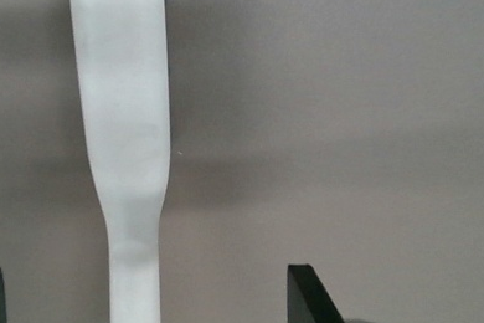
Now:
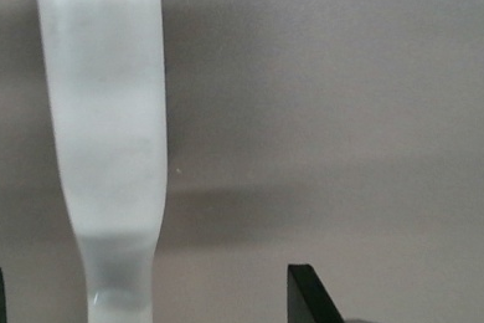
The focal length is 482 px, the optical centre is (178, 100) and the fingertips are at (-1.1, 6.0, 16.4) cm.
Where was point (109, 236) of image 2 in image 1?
[125, 201]
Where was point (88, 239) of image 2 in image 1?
[110, 199]
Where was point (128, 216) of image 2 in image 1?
[140, 183]
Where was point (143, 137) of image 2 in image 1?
[152, 120]
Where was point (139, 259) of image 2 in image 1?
[148, 223]
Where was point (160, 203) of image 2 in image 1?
[165, 176]
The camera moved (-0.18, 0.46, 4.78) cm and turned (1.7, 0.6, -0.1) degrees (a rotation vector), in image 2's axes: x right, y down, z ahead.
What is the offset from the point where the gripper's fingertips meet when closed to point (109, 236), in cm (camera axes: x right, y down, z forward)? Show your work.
In image 1: (125, 201)
Lens distortion: small
With the camera's turn undone = (125, 201) rotated by (-1.7, -0.6, 0.1) degrees = (119, 216)
Shift in y = 216 - 236 = -20 px
Pixels from centre = 216 - 100 = 116 px
Depth = (focal length * move down - pixels from centre * move ahead) / shift = (482 * 0.46 - 116 * 4.78) / (-20) = (221.72 - 554.48) / (-20) = -332.76 / (-20) = 16.6 cm
Right of the camera = (x - centre x) * depth / focal length = (109 - 178) * 16.6 / 482 = -2.4 cm
Down from the camera = (y - centre y) * depth / focal length = (236 - 100) * 16.6 / 482 = 4.7 cm
From the fingertips = (right, down, depth) - fingertips = (-2.4, 4.7, 16.6) - (-1.1, 6.0, 16.4) = (-1.3, -1.3, 0.2) cm
Between the fingers? maybe
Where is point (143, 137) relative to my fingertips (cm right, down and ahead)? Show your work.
In image 1: (152, 120)
Lens distortion: small
With the camera's turn undone = (152, 120) rotated by (-1.7, -0.6, 0.1) degrees = (147, 134)
Shift in x = 147 - 143 = 4 px, too small to triangulate
Estimated depth ≈ 15.9 cm
Right of the camera = (x - centre x) * depth / focal length = (143 - 178) * 15.9 / 482 = -1.2 cm
Down from the camera = (y - centre y) * depth / focal length = (137 - 100) * 15.9 / 482 = 1.2 cm
From the fingertips = (right, down, depth) - fingertips = (-1.2, 1.2, 15.9) - (-1.1, 6.0, 16.4) = (-0.1, -4.8, -0.5) cm
Between the fingers? no
